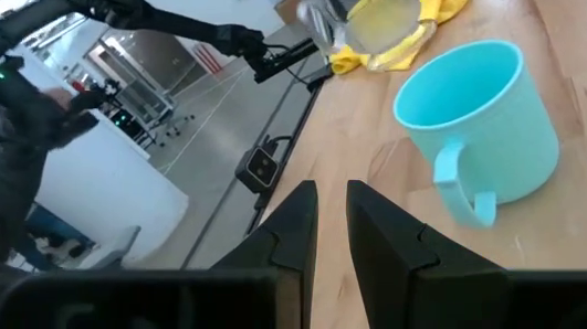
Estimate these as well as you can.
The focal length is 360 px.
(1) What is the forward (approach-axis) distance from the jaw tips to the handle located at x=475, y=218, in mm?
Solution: 91 mm
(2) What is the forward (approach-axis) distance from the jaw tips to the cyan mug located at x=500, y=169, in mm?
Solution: 107 mm
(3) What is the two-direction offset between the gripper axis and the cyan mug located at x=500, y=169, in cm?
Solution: right by 11.4 cm / down by 4.5 cm
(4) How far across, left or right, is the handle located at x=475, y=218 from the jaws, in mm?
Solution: right by 96 mm
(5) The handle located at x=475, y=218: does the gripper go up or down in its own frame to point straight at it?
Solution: down
